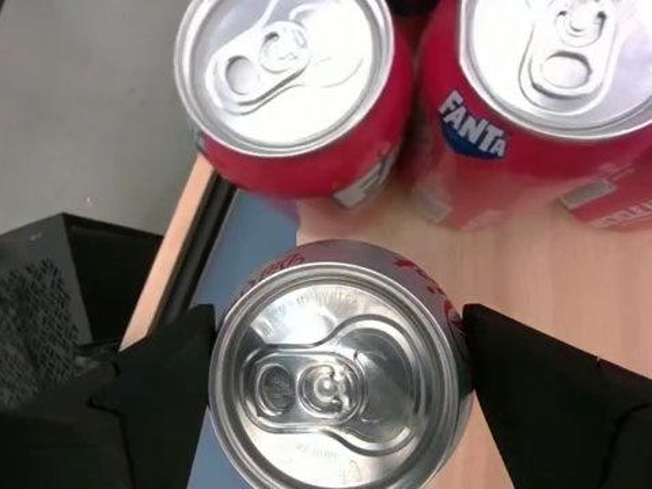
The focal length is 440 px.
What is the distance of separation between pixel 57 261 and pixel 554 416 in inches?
26.02

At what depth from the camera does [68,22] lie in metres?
1.32

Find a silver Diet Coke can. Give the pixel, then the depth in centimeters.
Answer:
[336,360], 9.7 centimeters

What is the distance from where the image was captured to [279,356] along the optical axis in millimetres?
97

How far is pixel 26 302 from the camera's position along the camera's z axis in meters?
0.59

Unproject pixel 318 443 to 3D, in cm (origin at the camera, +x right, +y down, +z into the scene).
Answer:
(-0.2, 4.4, 9.6)

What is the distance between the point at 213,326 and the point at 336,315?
29 mm

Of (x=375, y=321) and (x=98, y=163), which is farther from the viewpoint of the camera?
(x=98, y=163)

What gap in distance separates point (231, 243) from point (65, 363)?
36.4cm

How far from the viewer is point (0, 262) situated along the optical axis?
601mm

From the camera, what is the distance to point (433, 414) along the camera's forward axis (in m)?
0.09

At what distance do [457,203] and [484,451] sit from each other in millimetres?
129

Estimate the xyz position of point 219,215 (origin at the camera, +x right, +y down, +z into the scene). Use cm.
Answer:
(-9.2, -2.5, 37.3)

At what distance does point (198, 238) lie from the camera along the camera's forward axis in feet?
1.22

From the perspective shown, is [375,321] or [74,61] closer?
[375,321]

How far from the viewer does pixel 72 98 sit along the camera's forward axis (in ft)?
4.20

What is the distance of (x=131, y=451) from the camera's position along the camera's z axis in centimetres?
6.3

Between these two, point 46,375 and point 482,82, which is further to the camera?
point 46,375
